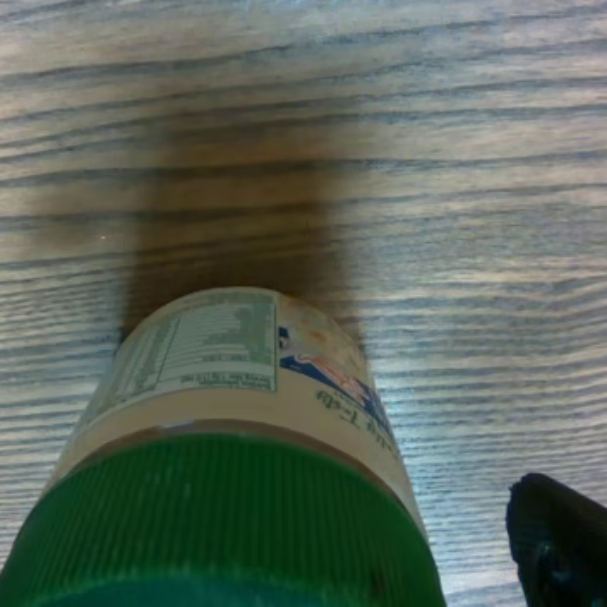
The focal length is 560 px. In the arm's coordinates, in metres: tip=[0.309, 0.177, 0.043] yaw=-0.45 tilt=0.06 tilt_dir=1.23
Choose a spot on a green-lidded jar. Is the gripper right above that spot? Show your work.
Green-lidded jar: at (227, 498)
Where the gripper would land: (245, 362)
Offset right in the image ≈ -0.002 m
Offset up in the image ≈ 0.020 m (measured parallel to the ground, though from here the point appears below the landing spot)
Image right, in the arm's axes = (cos(yaw), sin(yaw)) = (cos(-0.45), sin(-0.45)) = (0.900, -0.435)
Image up, in the arm's axes = (-sin(yaw), cos(yaw)) = (0.435, 0.900)
Move = offset right × image right + offset up × image up = -0.002 × (0.900, -0.435) + 0.020 × (0.435, 0.900) = (0.007, 0.019) m
Target = tip + move = (0.309, 0.177) + (0.007, 0.019) = (0.316, 0.196) m
Distance to move = √(0.007² + 0.019²) = 0.02025 m
Lined up (within 0.02 m)? 0.02025 ≥ 0.02, so no
